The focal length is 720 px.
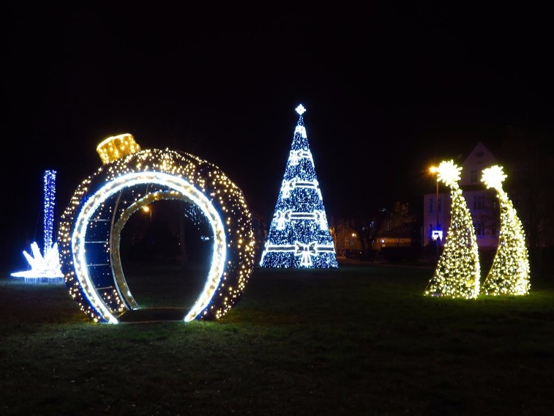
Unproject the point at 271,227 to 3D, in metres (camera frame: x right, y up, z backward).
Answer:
(-0.26, -0.99, -36.75)

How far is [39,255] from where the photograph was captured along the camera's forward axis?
28114 mm

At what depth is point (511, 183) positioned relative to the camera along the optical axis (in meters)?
36.3

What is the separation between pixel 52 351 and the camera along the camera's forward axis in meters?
10.2

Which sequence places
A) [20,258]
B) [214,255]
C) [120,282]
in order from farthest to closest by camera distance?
[20,258] > [120,282] > [214,255]

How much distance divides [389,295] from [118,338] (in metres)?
10.4

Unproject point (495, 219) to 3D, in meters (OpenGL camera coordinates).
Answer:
(11.42, -0.59, -37.62)

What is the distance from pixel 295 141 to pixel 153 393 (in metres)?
29.9

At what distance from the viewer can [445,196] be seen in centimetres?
6156

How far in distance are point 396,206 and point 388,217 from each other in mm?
1937

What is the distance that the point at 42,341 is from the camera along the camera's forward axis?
1107 centimetres

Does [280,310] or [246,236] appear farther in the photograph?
[280,310]

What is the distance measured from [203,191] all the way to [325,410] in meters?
6.76

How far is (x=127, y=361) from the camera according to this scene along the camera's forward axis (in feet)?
30.8

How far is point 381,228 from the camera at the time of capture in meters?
74.1

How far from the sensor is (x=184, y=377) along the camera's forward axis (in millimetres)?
8391

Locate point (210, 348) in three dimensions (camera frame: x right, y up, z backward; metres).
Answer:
(-0.95, -2.02, -10.30)

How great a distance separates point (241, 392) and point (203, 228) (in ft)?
113

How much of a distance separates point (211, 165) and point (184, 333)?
3.35 m

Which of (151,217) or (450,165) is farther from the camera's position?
(151,217)

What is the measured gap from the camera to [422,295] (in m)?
19.9

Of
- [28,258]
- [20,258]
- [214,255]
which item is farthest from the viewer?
[20,258]

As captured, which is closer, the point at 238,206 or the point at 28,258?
the point at 238,206
